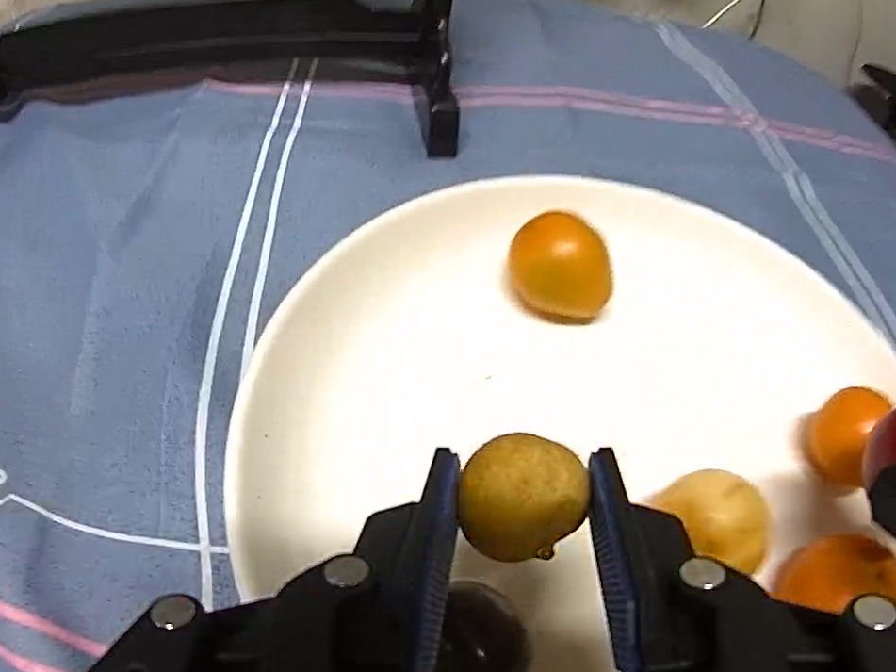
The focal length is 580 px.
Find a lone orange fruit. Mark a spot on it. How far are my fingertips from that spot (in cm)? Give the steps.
Where the fingertips would meet: pixel (519, 466), depth ~ 13.1 cm
Lone orange fruit: pixel (560, 267), depth ~ 20.8 cm
Forward = object depth - fingertip depth = 20.8 - 13.1 = 7.7 cm
Right of the fingertips ~ 1.4 cm
Down from the fingertips ~ -5.2 cm
Distance = sqrt(forward**2 + right**2 + down**2) = sqrt(7.7**2 + 1.4**2 + (-5.2)**2) = 9.4 cm
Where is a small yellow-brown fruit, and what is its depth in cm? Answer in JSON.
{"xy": [524, 498], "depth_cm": 10.8}
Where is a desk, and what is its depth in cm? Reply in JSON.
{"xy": [79, 246], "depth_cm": 19.7}
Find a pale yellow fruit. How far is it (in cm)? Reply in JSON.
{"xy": [715, 519], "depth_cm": 14.2}
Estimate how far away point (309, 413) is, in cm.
15.9
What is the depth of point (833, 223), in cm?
31.4
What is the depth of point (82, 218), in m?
0.206
